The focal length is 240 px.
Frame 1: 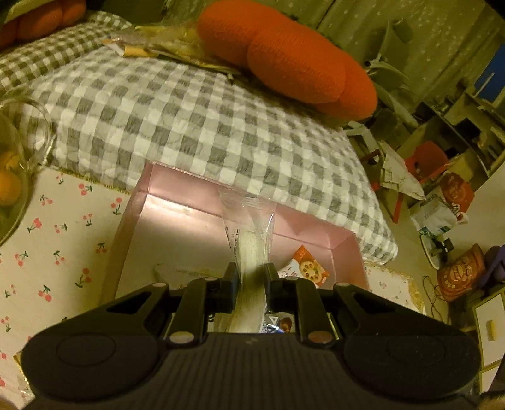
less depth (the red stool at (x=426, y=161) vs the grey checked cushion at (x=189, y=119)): The grey checked cushion
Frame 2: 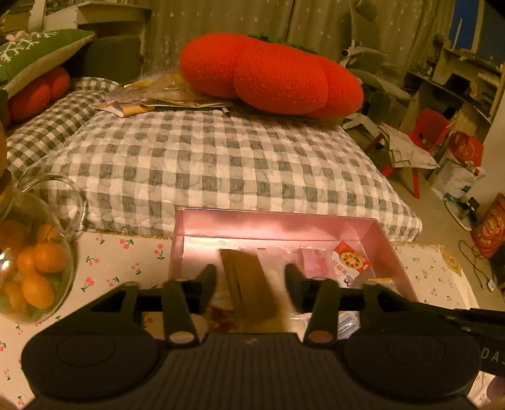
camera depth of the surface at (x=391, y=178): 1198 mm
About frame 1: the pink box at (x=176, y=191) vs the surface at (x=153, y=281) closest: The surface at (x=153, y=281)
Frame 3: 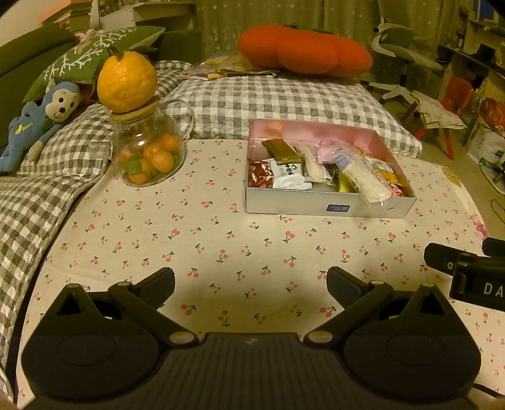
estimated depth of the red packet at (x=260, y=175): 316 mm
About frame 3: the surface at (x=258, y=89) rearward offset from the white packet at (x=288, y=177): 116 mm
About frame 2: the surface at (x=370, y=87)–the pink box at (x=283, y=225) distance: 1686 mm
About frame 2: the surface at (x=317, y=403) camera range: 36 mm
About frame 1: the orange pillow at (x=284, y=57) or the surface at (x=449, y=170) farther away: The surface at (x=449, y=170)
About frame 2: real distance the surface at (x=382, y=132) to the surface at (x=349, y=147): 901 mm
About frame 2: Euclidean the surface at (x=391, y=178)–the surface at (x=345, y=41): 1153 mm
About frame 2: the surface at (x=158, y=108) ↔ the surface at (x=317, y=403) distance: 403 mm
